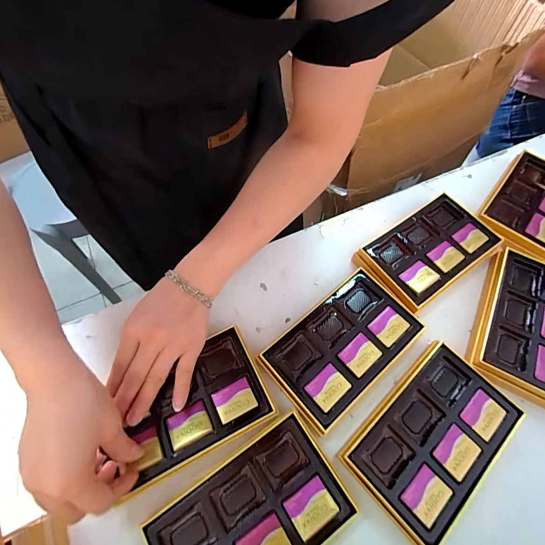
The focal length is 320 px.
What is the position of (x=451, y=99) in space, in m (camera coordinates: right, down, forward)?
(0.324, -0.316, 0.579)

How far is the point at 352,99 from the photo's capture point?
0.894 ft

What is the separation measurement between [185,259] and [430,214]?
33.5 centimetres

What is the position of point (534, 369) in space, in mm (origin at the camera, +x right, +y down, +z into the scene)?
(282, 104, 348)

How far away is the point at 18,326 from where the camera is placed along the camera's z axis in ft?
0.817

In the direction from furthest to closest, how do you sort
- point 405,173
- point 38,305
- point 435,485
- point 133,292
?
point 133,292
point 405,173
point 435,485
point 38,305

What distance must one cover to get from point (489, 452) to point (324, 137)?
1.094 ft

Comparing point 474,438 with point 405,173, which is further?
point 405,173

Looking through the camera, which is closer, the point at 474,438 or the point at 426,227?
the point at 474,438

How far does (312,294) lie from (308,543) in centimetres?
24.4

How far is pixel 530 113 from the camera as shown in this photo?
798mm

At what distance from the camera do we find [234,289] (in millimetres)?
414

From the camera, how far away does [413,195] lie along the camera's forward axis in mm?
498

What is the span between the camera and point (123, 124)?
34.3 centimetres

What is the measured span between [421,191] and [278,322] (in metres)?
0.309

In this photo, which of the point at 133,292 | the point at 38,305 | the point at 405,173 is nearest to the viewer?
the point at 38,305

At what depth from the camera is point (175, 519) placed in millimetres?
287

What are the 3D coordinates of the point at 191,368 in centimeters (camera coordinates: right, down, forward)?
(-8.1, 9.6, 33.0)

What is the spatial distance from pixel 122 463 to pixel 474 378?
1.174ft

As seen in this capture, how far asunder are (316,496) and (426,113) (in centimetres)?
61.1

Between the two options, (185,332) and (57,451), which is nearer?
(57,451)

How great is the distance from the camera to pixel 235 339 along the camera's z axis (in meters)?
0.355

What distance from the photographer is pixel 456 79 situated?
534mm
